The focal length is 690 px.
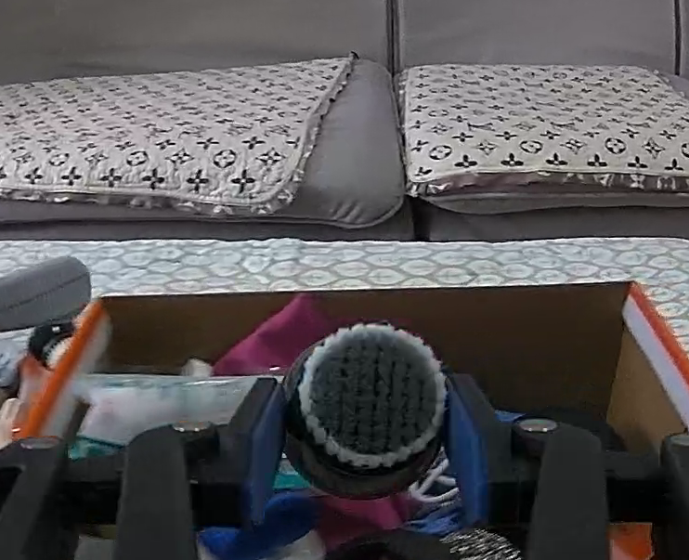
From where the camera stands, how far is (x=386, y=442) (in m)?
0.110

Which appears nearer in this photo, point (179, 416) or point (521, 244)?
point (179, 416)

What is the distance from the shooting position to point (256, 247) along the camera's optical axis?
49.1cm

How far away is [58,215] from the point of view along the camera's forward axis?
0.796 m

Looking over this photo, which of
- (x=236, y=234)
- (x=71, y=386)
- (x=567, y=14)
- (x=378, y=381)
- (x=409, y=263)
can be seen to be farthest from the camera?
(x=567, y=14)

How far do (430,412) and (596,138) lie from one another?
2.591 ft

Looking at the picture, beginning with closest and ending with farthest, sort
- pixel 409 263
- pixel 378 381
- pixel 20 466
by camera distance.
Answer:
pixel 20 466 → pixel 378 381 → pixel 409 263

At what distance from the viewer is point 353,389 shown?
0.109 meters

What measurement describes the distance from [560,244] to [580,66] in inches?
33.29

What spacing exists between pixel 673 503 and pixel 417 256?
397mm

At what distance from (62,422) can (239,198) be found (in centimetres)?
57.1

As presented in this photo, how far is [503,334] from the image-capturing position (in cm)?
28.6

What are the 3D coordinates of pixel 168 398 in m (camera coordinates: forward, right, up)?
(0.238, -0.062, -0.042)

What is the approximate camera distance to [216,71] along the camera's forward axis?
3.865 ft

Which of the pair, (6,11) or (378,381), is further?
(6,11)

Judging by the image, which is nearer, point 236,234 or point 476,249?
point 476,249

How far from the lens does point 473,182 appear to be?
2.573ft

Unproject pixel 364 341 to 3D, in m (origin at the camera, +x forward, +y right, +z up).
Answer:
(0.108, 0.003, -0.010)

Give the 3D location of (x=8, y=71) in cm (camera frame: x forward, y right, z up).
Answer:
(130.2, -71.4, 43.2)

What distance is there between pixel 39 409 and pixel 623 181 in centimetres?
72.3

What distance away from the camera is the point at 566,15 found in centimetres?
123.4

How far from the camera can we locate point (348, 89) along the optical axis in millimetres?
1023

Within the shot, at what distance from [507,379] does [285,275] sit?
0.201m
